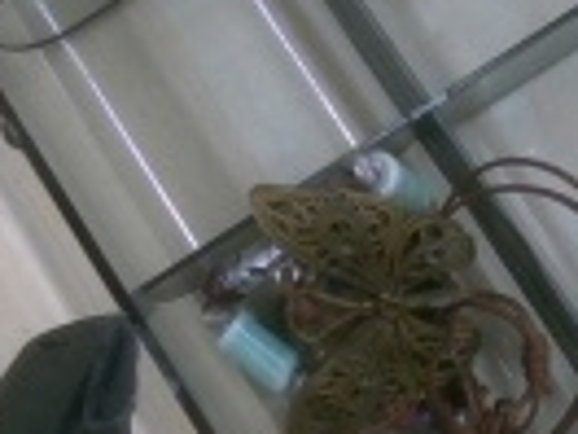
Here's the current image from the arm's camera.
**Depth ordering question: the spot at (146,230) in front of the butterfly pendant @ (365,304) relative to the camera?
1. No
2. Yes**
1. No

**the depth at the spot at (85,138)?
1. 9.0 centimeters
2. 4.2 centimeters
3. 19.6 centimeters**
3. 19.6 centimeters

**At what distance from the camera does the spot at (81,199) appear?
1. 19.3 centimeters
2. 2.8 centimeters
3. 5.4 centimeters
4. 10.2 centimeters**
1. 19.3 centimeters

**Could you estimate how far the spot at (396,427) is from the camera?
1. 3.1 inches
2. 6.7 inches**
2. 6.7 inches

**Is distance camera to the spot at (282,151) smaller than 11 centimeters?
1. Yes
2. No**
2. No

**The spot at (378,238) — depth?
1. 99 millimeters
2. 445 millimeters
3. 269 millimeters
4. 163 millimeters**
4. 163 millimeters

